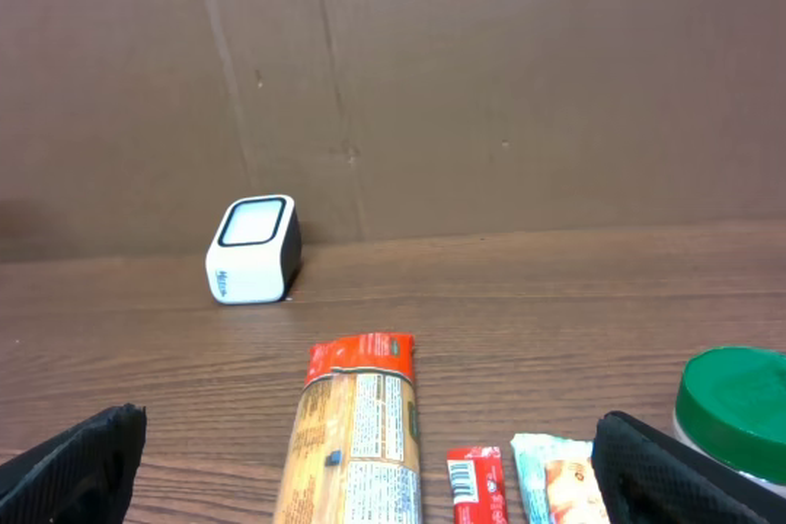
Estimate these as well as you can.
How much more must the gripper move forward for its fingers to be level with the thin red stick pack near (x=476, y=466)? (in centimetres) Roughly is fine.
Something like 14 centimetres.
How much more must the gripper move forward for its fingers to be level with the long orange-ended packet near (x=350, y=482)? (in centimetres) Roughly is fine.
Something like 12 centimetres.
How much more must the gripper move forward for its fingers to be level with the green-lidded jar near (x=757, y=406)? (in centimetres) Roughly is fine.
Something like 9 centimetres.
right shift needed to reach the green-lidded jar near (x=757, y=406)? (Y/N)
Y
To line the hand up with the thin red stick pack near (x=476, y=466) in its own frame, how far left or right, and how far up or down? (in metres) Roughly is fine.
You'd move 0.06 metres right and 0.16 metres down.
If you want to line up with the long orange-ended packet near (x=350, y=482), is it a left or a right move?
Pretty sure it's left.
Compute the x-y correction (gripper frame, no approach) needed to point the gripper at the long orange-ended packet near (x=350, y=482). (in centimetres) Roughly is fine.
Shift 1 centimetre left and 15 centimetres down.
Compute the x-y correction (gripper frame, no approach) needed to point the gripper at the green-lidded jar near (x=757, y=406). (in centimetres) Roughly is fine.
It's 17 centimetres right and 8 centimetres down in the gripper's frame.
